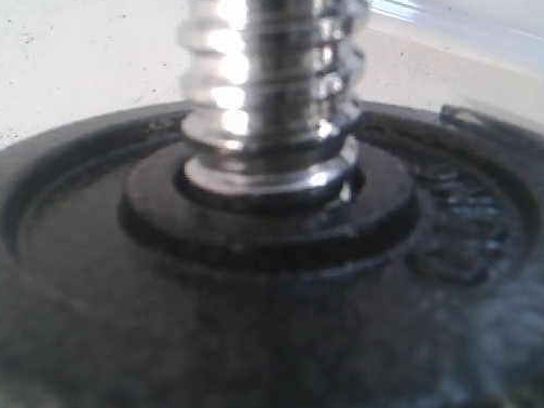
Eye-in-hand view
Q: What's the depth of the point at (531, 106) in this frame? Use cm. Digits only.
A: 22
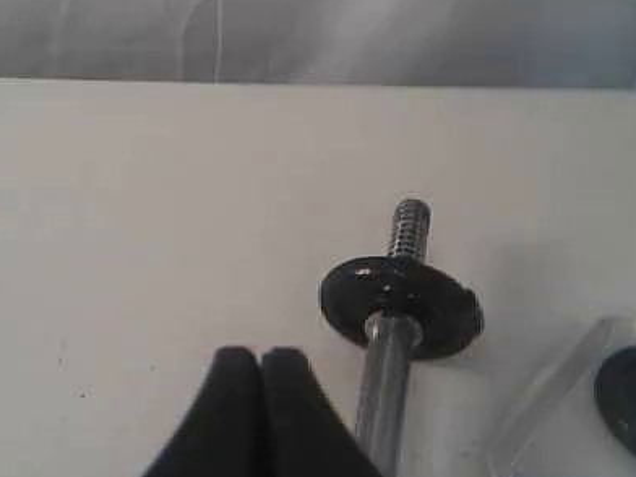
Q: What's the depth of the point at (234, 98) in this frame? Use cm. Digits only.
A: 70
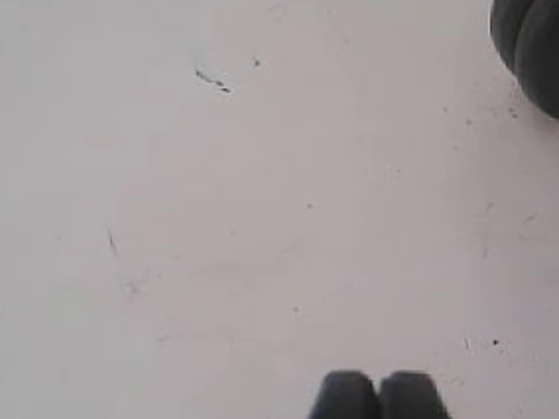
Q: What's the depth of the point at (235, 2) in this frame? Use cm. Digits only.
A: 33
